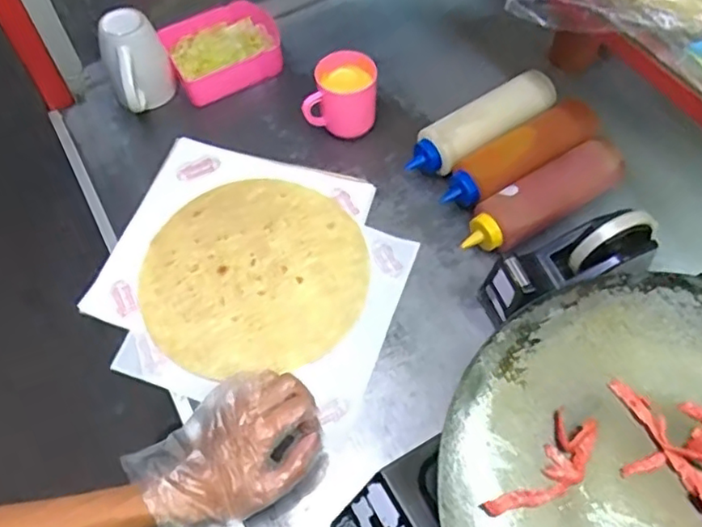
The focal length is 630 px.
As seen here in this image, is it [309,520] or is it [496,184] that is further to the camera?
[496,184]

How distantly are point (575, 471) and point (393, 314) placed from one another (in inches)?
10.72

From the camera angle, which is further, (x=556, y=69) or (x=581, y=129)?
(x=556, y=69)

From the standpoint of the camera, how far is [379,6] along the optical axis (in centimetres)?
95.1

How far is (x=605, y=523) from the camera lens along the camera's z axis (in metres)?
0.410

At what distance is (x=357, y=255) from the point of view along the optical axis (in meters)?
0.698

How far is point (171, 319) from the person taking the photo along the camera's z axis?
66.1 cm

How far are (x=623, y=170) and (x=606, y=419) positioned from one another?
0.357 m

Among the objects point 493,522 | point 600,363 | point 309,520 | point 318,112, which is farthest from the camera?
point 318,112

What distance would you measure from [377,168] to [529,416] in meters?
0.412

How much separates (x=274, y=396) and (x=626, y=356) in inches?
11.76

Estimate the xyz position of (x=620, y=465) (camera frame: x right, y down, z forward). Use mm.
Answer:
(185, 139, 429)

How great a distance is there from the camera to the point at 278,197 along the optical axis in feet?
2.431

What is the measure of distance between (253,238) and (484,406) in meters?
0.355

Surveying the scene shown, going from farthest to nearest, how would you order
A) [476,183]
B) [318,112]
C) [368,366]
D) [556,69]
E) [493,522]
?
[556,69], [318,112], [476,183], [368,366], [493,522]

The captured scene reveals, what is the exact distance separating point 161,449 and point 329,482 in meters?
0.157

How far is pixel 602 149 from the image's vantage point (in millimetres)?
705

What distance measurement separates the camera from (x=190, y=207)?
73.4 cm

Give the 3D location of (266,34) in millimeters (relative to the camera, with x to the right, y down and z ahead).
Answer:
(-124, -336, 917)

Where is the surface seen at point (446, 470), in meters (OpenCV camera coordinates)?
(0.064, 0.138, 0.417)

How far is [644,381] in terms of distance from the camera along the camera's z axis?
45.9 centimetres

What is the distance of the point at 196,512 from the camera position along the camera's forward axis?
52.4 cm

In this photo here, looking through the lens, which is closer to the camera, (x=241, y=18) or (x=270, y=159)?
(x=270, y=159)
